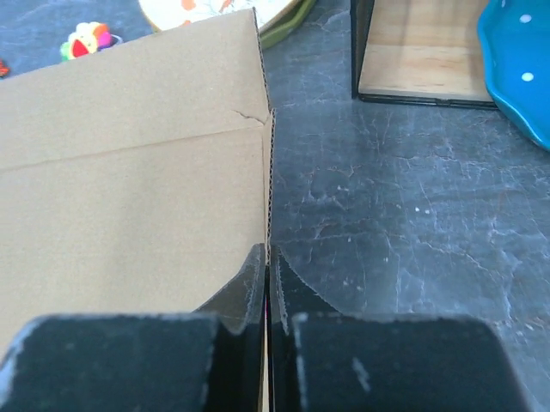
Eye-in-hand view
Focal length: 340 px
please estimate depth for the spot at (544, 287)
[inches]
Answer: 8.6
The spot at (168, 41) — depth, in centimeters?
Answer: 19.2
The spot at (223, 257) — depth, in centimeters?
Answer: 18.0
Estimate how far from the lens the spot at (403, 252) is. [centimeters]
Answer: 24.6
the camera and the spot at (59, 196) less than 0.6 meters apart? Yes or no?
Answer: Yes.
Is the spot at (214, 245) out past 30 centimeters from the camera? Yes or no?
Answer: No.
